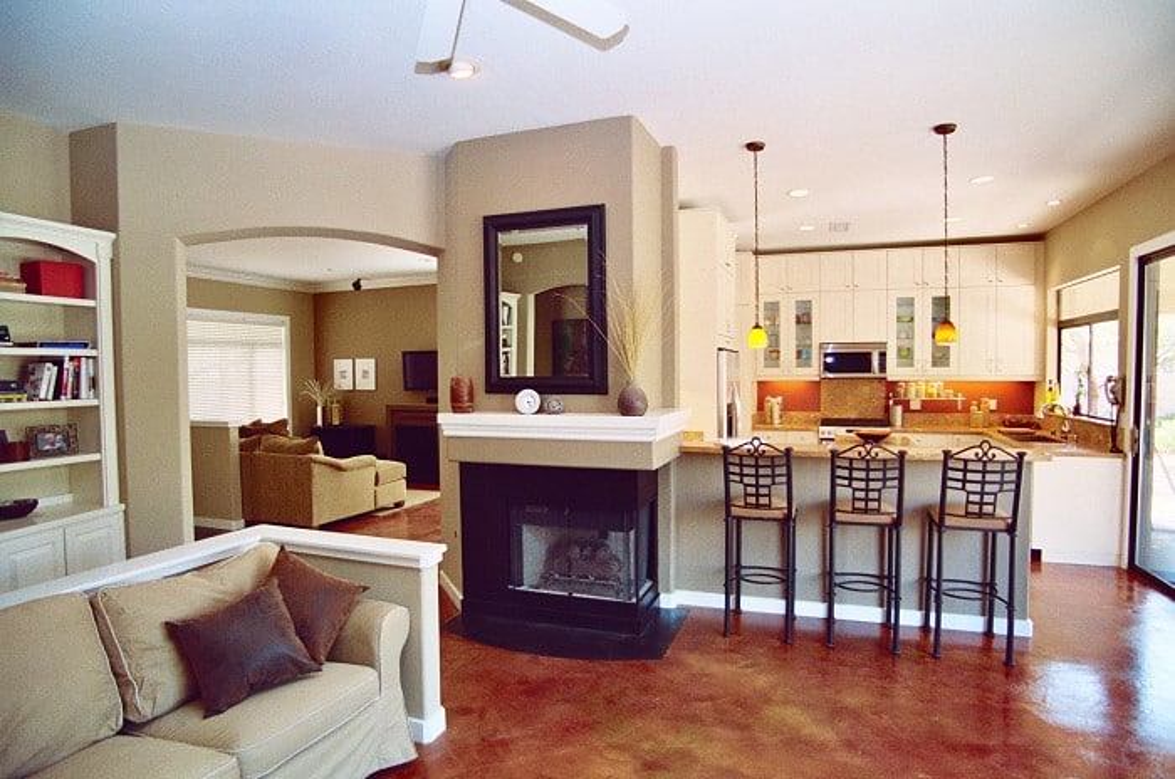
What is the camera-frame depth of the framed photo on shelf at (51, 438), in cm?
374.8
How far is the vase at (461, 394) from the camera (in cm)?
412.1
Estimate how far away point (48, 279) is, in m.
3.65
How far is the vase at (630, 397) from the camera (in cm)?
371.7
